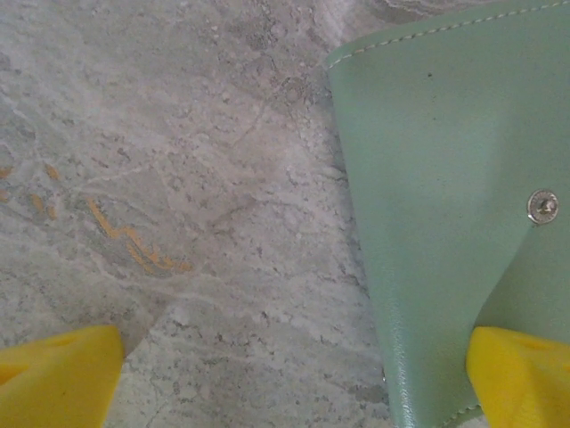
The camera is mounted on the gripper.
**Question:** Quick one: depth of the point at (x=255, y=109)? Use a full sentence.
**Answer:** The point at (x=255, y=109) is at a depth of 9.9 cm.

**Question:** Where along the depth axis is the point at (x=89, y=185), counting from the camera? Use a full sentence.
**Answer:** The distance from the camera to the point at (x=89, y=185) is 9.5 cm.

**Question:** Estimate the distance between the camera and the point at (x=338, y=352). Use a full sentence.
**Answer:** The z-distance from the camera to the point at (x=338, y=352) is 10.1 cm.

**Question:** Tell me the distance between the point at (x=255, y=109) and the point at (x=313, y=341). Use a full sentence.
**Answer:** The point at (x=255, y=109) and the point at (x=313, y=341) sit about 6.9 cm from each other.

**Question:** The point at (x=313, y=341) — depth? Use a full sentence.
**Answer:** The point at (x=313, y=341) sits 10.1 cm from the camera.

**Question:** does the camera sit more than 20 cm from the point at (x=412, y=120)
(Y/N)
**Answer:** N

